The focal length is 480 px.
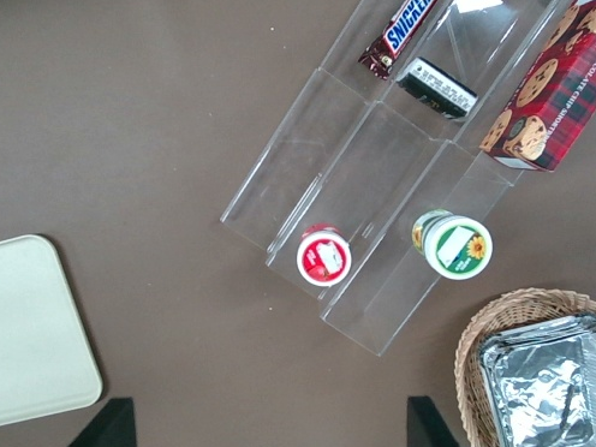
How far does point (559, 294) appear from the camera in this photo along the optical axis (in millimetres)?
593

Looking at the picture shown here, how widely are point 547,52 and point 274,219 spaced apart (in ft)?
1.183

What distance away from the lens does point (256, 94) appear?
23.47 inches

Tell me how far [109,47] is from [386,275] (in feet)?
1.447

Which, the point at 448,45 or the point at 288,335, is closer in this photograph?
the point at 448,45

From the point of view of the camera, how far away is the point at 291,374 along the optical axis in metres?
0.648

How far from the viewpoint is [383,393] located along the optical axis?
650 millimetres

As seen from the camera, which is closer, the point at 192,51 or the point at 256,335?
the point at 192,51

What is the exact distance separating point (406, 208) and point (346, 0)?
0.258 meters

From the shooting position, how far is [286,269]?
0.605 metres

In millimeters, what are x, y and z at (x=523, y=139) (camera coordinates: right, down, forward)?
(213, -79, 452)

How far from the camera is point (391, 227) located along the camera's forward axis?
594mm

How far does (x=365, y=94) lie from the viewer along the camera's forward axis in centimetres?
59.6

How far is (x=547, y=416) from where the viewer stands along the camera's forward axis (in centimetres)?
56.5

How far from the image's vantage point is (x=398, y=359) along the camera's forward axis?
644 mm

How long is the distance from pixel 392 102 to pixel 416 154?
72 mm

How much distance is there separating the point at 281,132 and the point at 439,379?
396 mm

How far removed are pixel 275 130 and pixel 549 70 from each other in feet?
1.004

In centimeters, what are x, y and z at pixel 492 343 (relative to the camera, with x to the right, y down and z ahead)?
(23.9, 14.8, 58.3)

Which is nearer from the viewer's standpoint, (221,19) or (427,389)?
(221,19)

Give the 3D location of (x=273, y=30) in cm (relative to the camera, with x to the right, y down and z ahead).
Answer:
(-3.0, -23.3, 58.4)
